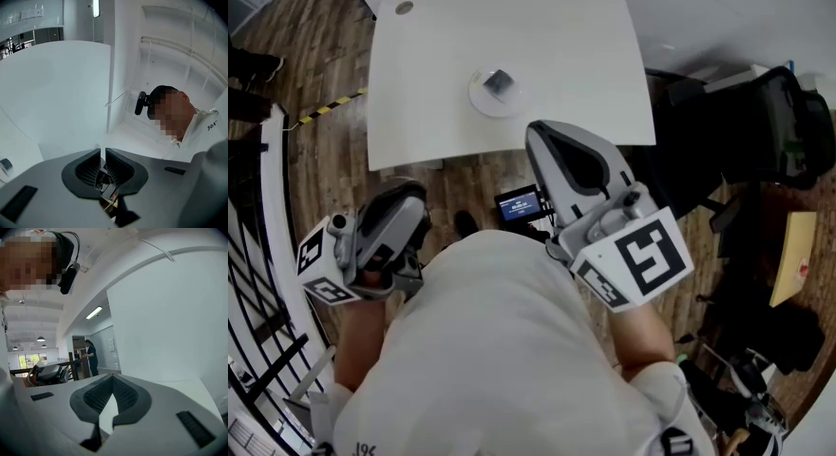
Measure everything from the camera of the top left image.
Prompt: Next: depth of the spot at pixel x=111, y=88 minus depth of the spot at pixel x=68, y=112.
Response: approximately 46.7cm

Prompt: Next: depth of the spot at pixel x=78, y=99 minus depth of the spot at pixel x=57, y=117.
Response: approximately 15.2cm

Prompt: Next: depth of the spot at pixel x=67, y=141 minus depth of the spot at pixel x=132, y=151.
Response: approximately -110.8cm

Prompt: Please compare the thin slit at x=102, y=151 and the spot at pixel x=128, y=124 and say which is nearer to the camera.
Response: the thin slit at x=102, y=151

